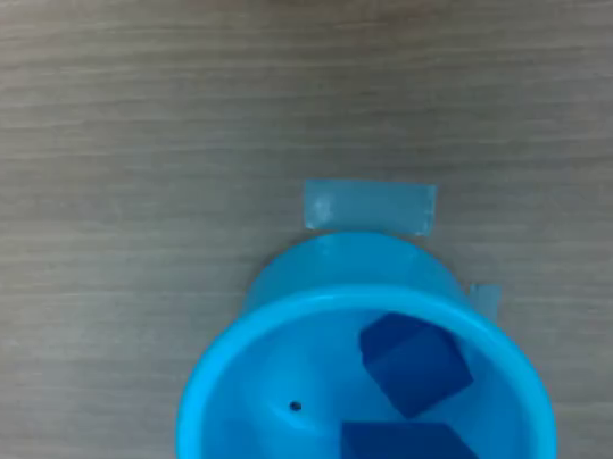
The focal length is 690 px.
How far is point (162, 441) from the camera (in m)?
0.281
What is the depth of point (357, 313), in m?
0.244
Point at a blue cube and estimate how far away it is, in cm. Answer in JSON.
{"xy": [413, 358], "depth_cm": 22.2}
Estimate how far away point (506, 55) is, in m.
0.215
